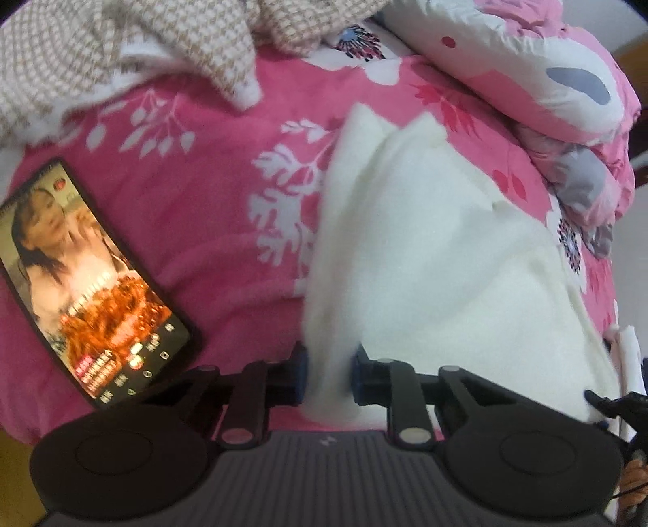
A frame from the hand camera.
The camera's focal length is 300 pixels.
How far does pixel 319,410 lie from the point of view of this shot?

5.7 inches

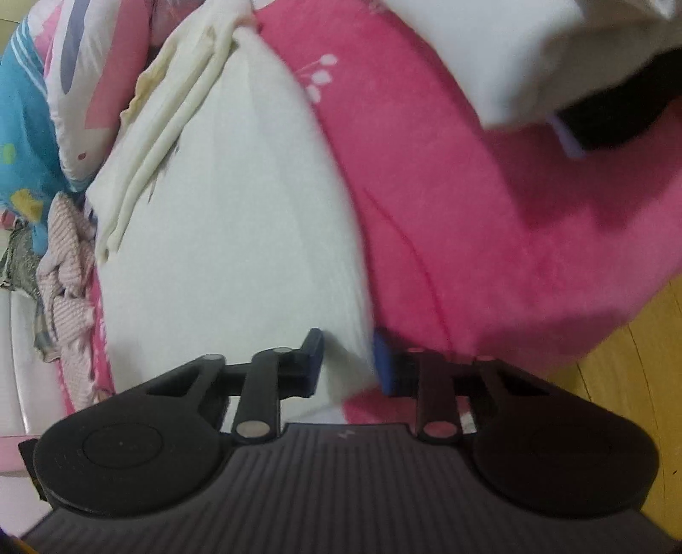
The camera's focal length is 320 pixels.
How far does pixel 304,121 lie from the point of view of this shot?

6.8 inches

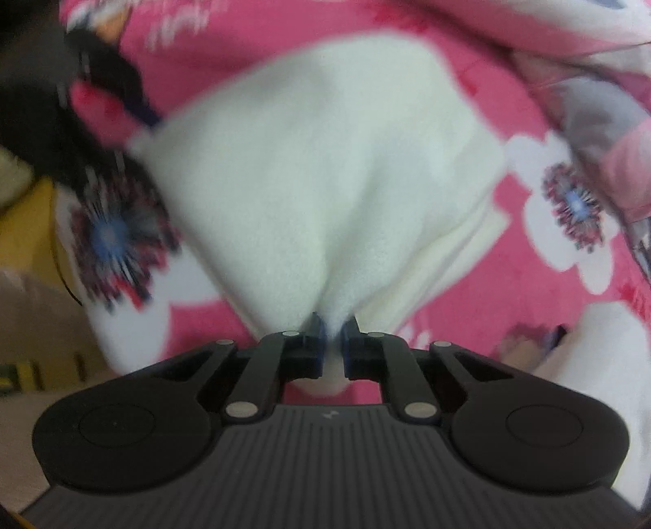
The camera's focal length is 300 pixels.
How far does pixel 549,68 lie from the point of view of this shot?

11.7 inches

